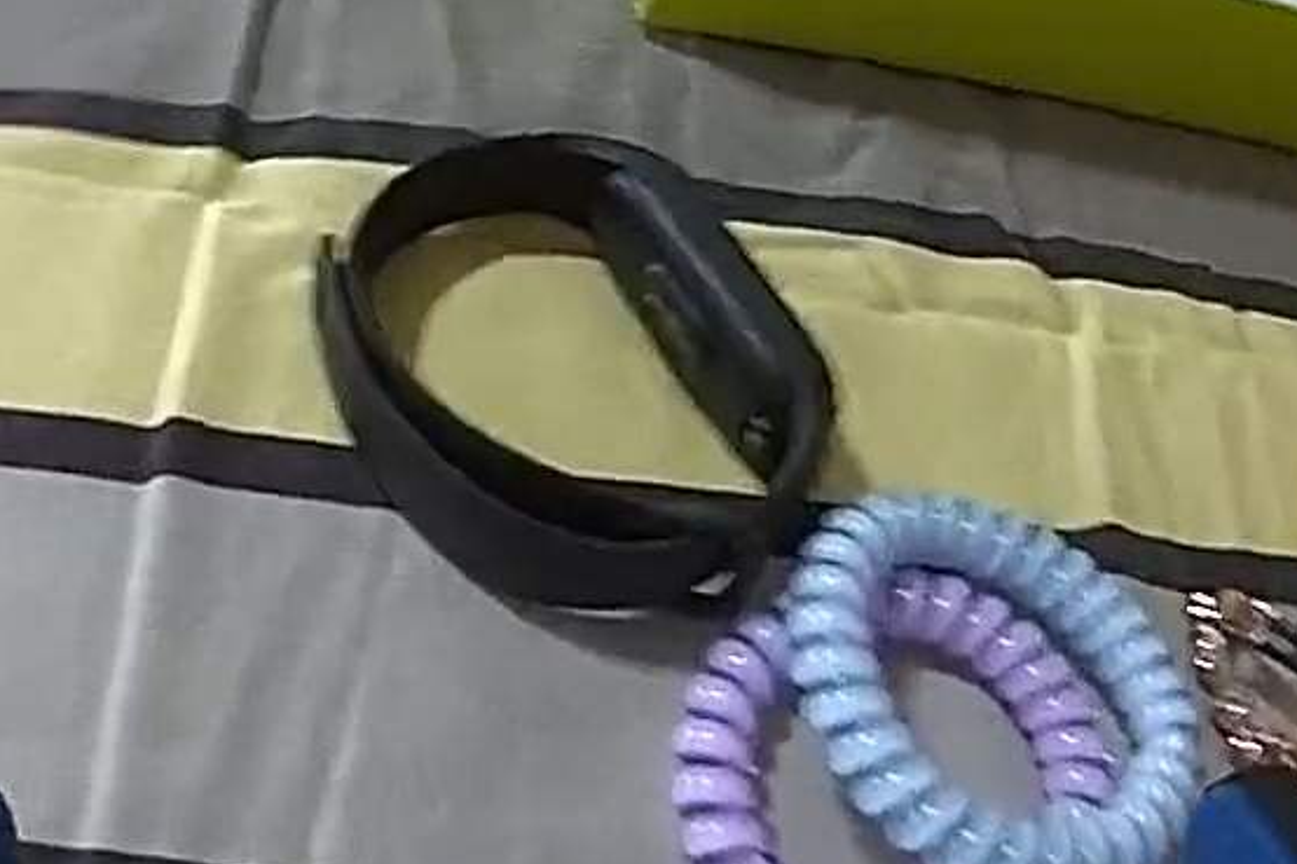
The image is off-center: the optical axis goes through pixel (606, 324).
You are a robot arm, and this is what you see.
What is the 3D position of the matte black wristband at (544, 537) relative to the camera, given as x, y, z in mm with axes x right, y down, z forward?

(-5, 18, 156)

